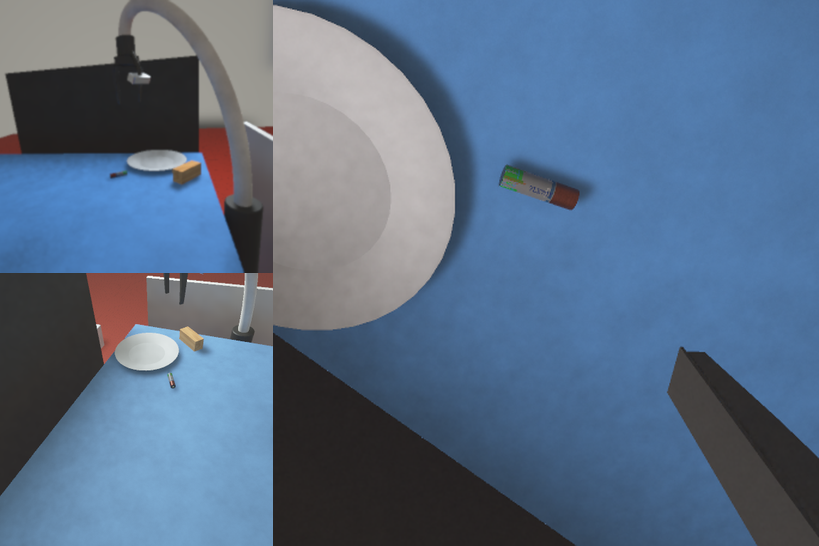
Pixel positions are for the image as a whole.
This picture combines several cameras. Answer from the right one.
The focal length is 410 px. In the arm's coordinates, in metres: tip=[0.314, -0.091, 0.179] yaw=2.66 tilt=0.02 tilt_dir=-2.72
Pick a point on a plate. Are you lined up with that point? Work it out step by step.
Plate: pixel (284, 166)
Where the gripper would land: (470, 147)
Gap right in the image: about -0.149 m
Gap up in the image: about -0.016 m
Image right, in the arm's axes = (cos(yaw), sin(yaw)) = (cos(2.66), sin(2.66)) = (-0.886, 0.463)
Image up, in the arm's axes = (-sin(yaw), cos(yaw)) = (-0.463, -0.886)
Move = gap right * image right + gap up * image up = -0.149 * (-0.886, 0.463) + (-0.016) * (-0.463, -0.886) = (0.139, -0.055) m
Goal = tip + move = (0.314, -0.091) + (0.139, -0.055) = (0.453, -0.146) m
Distance to move = sqrt(0.139^2 + (-0.055)^2) = 0.149 m
Lined up (within 0.02 m)? 0.149 >= 0.02, so no
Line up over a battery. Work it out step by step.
Battery: pixel (539, 187)
Where the gripper would land: (470, 147)
Gap right in the image: about 0.055 m
Gap up in the image: about -0.027 m
Image right, in the arm's axes = (cos(yaw), sin(yaw)) = (cos(2.66), sin(2.66)) = (-0.886, 0.463)
Image up, in the arm's axes = (-sin(yaw), cos(yaw)) = (-0.463, -0.886)
Move = gap right * image right + gap up * image up = 0.055 * (-0.886, 0.463) + (-0.027) * (-0.463, -0.886) = (-0.036, 0.049) m
Goal = tip + move = (0.314, -0.091) + (-0.036, 0.049) = (0.278, -0.042) m
Distance to move = sqrt((-0.036)^2 + 0.049^2) = 0.061 m
Already lined up (within 0.02 m)? 0.061 >= 0.02, so no
